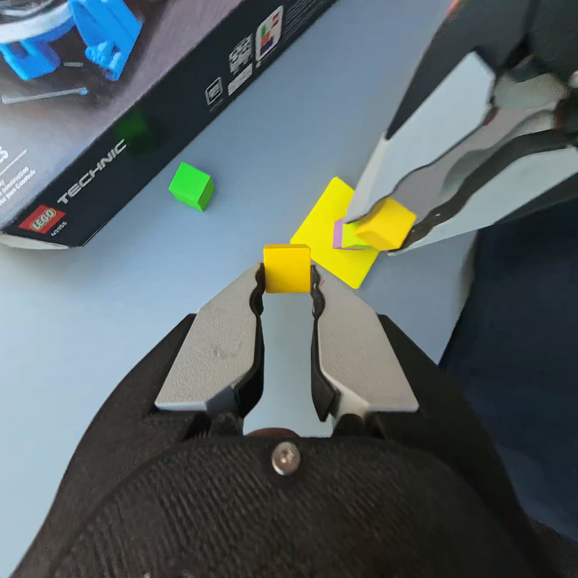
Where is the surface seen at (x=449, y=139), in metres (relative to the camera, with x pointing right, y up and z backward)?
(0.075, 0.070, -0.113)

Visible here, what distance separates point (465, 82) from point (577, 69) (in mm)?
33

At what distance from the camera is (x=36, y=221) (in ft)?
0.514

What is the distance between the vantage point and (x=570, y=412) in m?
0.172

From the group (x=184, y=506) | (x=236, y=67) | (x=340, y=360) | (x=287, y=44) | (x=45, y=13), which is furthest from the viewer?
(x=287, y=44)

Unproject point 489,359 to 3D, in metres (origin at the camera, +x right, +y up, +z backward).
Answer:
(0.185, -0.065, -0.224)

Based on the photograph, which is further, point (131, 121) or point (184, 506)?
point (131, 121)

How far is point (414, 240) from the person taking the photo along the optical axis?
0.161 metres

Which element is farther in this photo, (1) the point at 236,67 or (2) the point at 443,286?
(2) the point at 443,286

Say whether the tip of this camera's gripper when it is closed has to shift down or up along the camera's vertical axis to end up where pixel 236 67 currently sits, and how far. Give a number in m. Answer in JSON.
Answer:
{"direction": "up", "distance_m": 0.163}

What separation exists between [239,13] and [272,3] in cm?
3.6

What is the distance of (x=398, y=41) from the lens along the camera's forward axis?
248 mm

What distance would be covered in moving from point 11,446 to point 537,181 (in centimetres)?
40.8

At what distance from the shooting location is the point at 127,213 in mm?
216

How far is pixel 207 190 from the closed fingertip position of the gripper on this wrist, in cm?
11.5

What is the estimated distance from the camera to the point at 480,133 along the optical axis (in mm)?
265

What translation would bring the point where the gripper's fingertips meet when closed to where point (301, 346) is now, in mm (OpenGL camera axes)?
(12, -73, -90)

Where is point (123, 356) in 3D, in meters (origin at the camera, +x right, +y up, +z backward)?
(-0.148, -0.060, -0.218)

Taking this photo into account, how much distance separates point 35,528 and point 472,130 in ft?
1.383

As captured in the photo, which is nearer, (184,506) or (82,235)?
(184,506)

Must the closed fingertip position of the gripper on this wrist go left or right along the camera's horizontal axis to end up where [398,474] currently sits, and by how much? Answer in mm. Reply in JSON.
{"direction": "right", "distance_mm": 22}

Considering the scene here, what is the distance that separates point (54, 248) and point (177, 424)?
227 mm

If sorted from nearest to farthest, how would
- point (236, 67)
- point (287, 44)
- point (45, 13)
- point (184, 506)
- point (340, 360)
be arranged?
point (184, 506) → point (340, 360) → point (45, 13) → point (236, 67) → point (287, 44)

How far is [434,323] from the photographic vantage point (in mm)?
263

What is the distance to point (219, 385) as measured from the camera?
6.8 centimetres

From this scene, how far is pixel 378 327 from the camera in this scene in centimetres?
8.8

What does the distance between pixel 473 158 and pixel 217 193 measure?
0.198 m
